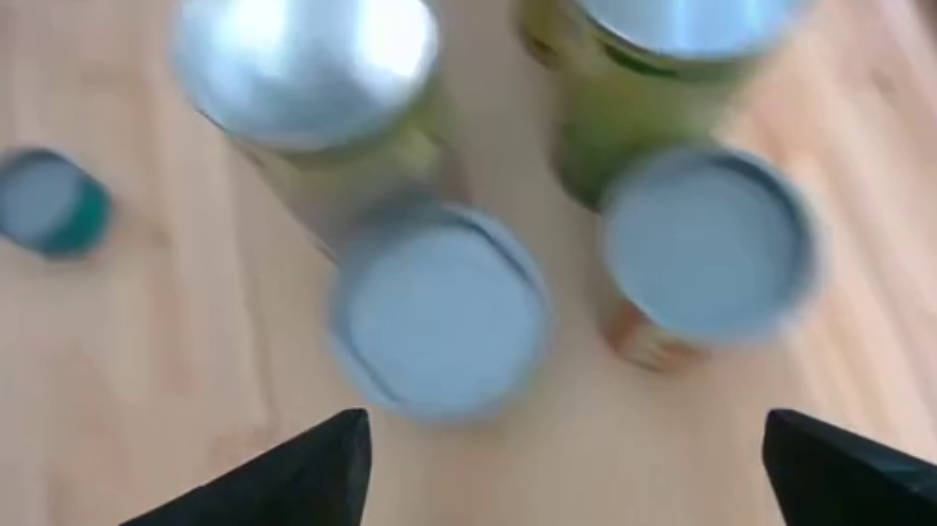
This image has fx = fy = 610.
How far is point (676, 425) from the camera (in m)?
0.225
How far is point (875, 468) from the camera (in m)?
0.080
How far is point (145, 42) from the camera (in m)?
0.441
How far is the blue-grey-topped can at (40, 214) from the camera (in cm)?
38.4
